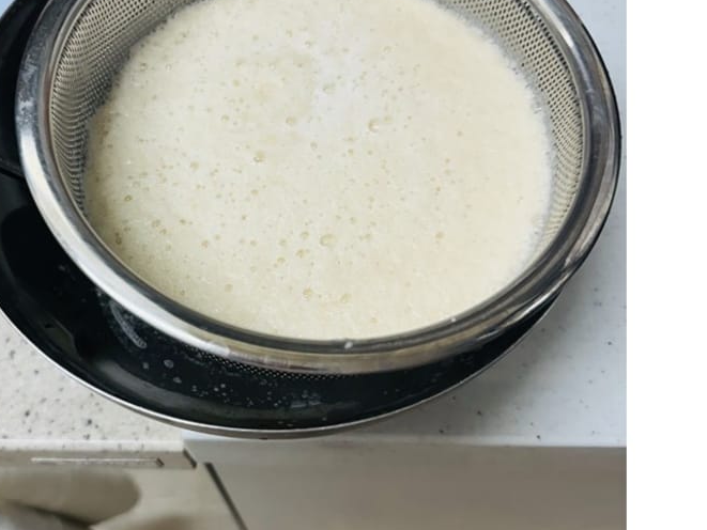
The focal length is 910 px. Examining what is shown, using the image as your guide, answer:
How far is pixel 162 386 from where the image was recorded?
0.46 meters

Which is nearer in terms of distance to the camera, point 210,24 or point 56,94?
point 56,94

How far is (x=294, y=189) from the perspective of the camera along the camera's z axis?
1.62 feet

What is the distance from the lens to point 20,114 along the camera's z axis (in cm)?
44

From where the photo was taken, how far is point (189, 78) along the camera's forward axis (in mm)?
527

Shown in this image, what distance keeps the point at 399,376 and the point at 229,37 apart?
0.75ft

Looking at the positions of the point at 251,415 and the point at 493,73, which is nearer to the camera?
the point at 251,415

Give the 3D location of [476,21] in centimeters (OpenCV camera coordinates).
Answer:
(7, -15, 55)

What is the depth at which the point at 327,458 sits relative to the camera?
1.94ft

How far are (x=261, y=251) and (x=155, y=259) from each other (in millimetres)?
55

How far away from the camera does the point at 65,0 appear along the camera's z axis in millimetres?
467

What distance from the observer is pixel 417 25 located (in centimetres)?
56

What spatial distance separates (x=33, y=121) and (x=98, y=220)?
0.07 m

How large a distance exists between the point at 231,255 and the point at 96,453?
17 centimetres

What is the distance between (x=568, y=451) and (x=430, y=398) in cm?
14

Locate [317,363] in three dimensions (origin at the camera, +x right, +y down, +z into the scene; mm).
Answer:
(-16, 42, 394)

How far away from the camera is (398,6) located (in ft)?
1.84

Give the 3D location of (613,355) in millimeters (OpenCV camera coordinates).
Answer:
(152, 53, 569)

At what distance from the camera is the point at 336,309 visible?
46 centimetres

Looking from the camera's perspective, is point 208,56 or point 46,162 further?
point 208,56

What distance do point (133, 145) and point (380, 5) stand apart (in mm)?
179
